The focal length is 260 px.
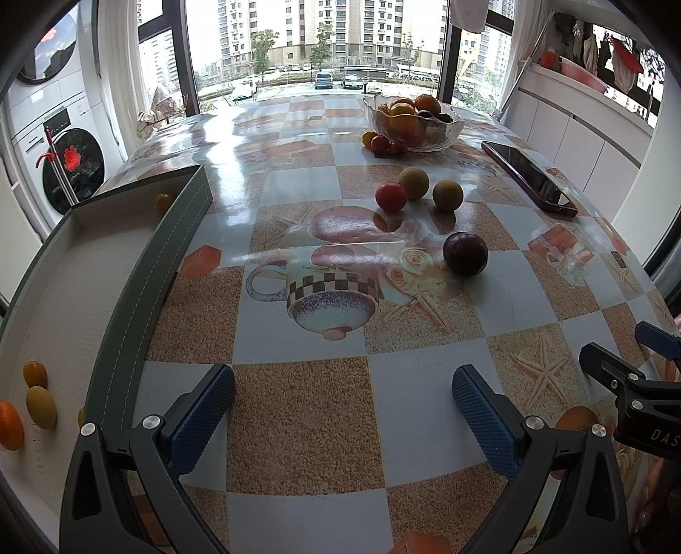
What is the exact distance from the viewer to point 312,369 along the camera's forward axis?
11.4 centimetres

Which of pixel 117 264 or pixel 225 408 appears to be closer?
pixel 225 408

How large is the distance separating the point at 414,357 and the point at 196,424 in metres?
0.097

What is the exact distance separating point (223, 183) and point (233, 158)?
0.059 meters

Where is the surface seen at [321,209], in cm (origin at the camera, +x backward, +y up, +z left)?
(-18.6, 6.0, 1.6)

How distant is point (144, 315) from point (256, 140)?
26.8cm

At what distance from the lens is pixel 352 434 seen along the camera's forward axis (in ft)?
0.316

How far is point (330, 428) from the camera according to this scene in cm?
9.8

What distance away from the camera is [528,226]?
0.186m

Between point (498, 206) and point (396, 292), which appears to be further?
point (498, 206)

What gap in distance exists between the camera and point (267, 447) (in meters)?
0.091

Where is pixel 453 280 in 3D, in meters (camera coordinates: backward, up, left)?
(-0.146, 0.007, -0.065)

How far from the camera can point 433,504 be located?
0.075 m

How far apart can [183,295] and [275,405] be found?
0.289 feet

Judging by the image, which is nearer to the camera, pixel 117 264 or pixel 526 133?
pixel 117 264

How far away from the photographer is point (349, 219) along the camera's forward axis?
17.9 cm

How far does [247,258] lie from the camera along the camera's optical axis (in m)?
0.155

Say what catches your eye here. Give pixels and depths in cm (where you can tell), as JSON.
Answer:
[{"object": "grey tray", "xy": [140, 273], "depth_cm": 10.8}, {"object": "red fruit", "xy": [390, 196], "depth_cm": 17.2}, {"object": "dark plum", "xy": [464, 254], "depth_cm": 13.5}, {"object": "glass bowl", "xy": [410, 124]}, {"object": "phone", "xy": [527, 177], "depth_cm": 23.5}]
